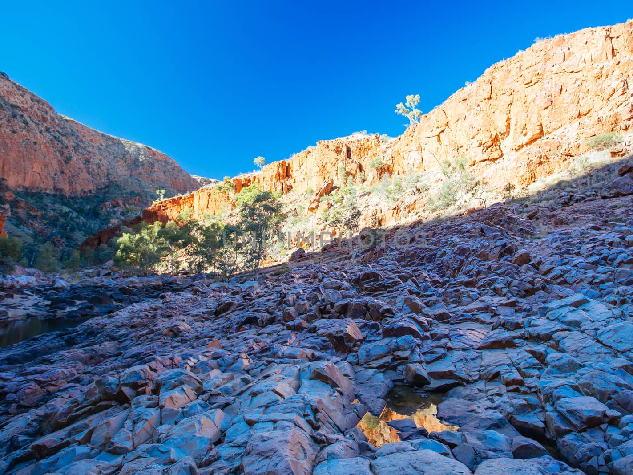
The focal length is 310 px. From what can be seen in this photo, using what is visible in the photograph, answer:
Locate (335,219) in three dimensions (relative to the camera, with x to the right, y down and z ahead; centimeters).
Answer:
(162, -147, 2522)

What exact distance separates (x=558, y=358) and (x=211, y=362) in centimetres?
532

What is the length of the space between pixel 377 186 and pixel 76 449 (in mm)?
34085

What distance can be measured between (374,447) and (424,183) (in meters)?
30.3

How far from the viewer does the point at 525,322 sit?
5.26 meters

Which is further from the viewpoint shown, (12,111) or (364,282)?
(12,111)

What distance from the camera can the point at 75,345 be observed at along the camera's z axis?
10.1 m

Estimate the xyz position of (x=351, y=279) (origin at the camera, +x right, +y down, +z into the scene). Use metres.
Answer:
(1.14, 1.35, 9.77)

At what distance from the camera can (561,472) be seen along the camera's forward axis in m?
2.39

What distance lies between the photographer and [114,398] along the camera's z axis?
4554 millimetres

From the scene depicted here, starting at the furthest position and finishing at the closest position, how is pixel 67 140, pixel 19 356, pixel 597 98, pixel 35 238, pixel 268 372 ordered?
pixel 67 140 → pixel 35 238 → pixel 597 98 → pixel 19 356 → pixel 268 372

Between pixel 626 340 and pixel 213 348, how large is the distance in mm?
6890

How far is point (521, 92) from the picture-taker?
2707 centimetres

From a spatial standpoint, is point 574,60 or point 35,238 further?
point 35,238

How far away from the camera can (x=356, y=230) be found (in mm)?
23259

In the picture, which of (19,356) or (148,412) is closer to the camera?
(148,412)

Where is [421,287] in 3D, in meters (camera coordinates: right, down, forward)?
(2.88, 1.36, 8.28)

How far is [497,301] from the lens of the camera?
644 centimetres

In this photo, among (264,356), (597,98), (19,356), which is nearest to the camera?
(264,356)

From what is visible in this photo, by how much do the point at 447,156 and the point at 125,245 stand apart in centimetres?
3653

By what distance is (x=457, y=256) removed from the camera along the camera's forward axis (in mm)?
9635

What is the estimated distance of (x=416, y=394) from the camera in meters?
4.29

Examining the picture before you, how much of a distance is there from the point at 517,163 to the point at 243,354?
22294 mm
